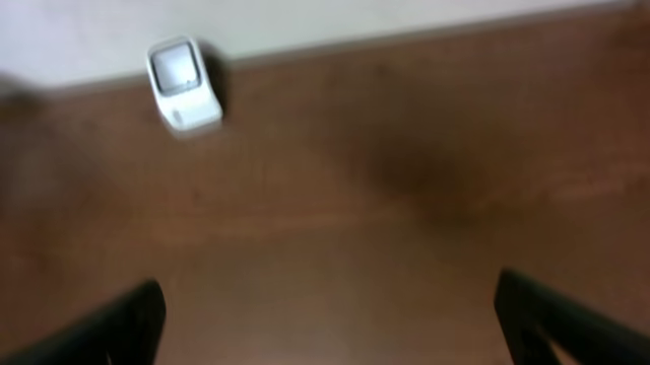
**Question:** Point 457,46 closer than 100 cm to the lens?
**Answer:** Yep.

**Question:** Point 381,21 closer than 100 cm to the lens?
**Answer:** Yep.

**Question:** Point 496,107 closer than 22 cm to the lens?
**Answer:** Nope.

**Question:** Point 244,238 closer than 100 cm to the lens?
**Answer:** Yep.

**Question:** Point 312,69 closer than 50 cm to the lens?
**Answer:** Nope.

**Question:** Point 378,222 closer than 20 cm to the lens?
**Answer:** Nope.

